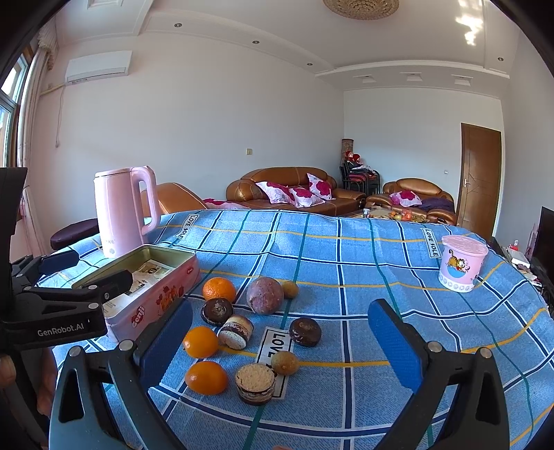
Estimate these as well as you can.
Operator: please estimate depth for point (355, 119)
Robot: It's 391.7cm away.
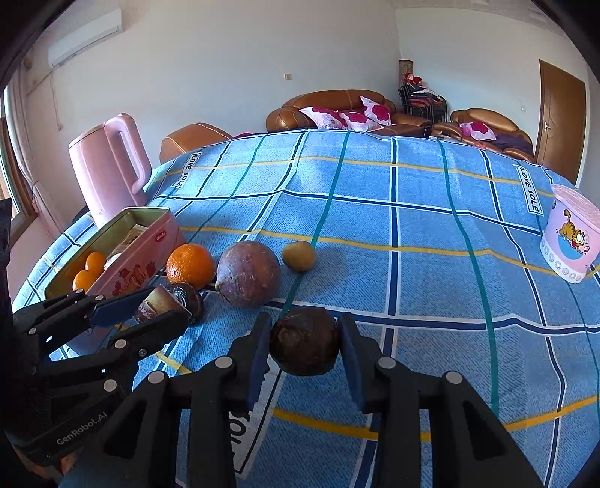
Operator: please estimate depth for point (242, 173)
Robot: It's 35.6cm away.
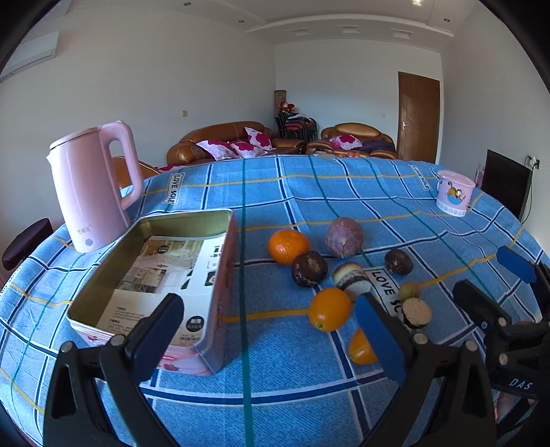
Operator: please estimate depth for point (428, 115)
Robot: It's 271.6cm away.
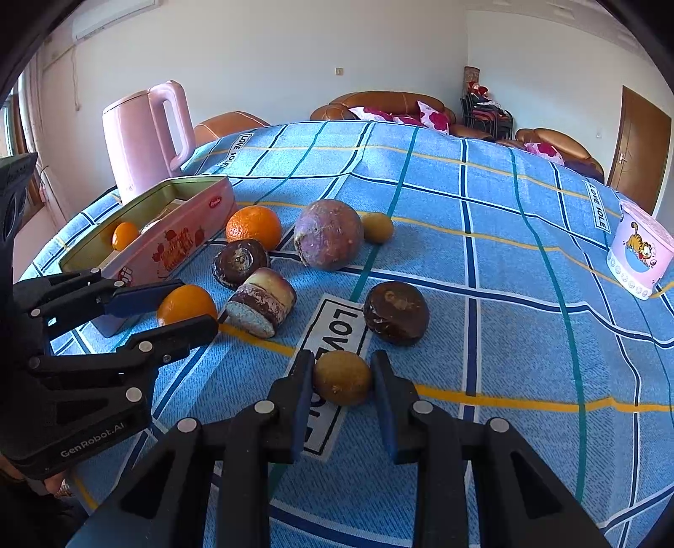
Operator: please estimate depth for point (437, 124)
Robot: It's 232.4cm away.
